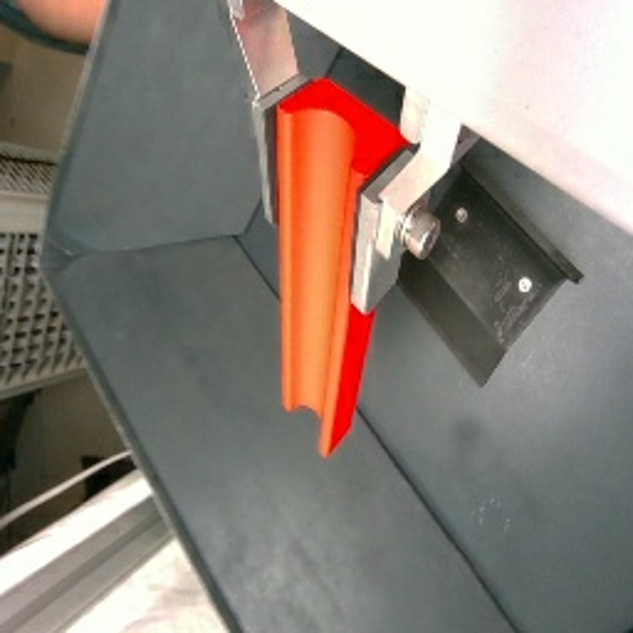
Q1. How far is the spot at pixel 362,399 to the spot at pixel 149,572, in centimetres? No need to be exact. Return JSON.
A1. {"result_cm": 29}

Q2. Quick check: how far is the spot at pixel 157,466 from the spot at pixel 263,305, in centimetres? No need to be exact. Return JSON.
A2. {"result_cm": 18}

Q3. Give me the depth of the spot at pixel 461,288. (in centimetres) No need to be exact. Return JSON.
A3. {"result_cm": 38}

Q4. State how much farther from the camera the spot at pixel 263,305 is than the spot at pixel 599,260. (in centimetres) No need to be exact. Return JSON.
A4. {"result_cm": 15}

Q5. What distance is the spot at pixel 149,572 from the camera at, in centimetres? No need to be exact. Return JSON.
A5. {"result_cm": 45}

